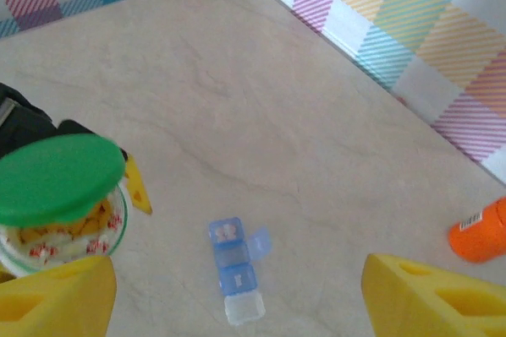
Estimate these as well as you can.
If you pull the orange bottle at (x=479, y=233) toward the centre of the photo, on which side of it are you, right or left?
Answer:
Left
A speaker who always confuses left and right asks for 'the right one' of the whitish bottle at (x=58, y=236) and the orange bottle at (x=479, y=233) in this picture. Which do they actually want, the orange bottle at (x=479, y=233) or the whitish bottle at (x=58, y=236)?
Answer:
The whitish bottle
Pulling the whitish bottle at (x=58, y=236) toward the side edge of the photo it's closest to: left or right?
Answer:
Left
